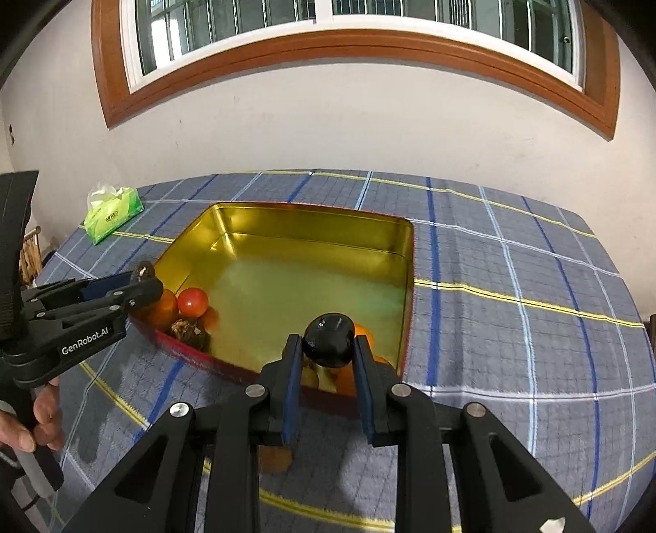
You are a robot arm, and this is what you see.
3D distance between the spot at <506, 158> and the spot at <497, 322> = 0.460 metres
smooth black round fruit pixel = <328, 340>
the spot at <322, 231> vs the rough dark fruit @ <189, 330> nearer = the rough dark fruit @ <189, 330>
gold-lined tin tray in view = true
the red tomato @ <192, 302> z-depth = 0.207 metres
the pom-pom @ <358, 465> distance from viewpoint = not in this picture
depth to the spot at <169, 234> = 0.332 metres
